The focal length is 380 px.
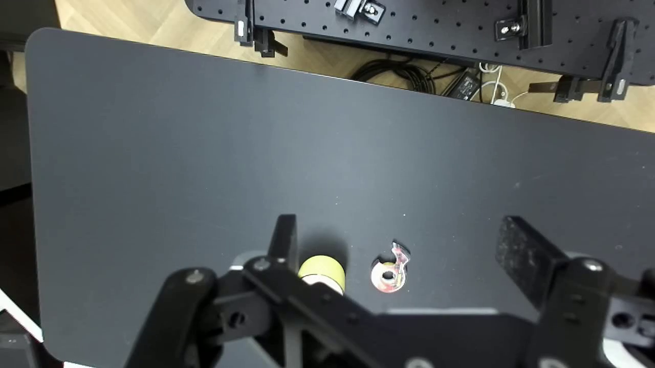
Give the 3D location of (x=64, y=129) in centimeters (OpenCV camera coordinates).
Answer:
(-47.5, -10.2, 67.4)

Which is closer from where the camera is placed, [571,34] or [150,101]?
[571,34]

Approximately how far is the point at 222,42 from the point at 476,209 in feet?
3.903

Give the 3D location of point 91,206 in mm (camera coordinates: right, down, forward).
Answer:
(-452, 38, 713)

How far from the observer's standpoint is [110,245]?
73.3 cm

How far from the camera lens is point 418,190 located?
2.128 ft

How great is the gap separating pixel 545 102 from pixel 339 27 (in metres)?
1.042

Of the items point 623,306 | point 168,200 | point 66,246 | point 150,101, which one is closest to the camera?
point 623,306

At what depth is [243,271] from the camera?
114mm

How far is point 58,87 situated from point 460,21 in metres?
0.670

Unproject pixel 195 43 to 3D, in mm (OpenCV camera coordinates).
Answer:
(-517, -553, 1450)

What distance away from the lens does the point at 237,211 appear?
0.688 metres

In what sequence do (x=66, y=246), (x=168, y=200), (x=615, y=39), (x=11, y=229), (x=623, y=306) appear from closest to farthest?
(x=623, y=306) < (x=615, y=39) < (x=168, y=200) < (x=66, y=246) < (x=11, y=229)

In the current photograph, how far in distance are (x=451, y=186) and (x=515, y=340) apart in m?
0.581

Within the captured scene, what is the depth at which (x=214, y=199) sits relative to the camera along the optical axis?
2.249ft

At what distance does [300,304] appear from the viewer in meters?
0.090

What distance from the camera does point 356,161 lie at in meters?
0.644

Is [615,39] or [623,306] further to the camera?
[615,39]

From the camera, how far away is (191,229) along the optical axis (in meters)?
0.706

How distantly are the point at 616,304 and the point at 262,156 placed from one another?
23.10 inches

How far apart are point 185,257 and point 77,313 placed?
0.941 feet

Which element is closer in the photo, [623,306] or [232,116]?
[623,306]

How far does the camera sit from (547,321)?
8.4cm
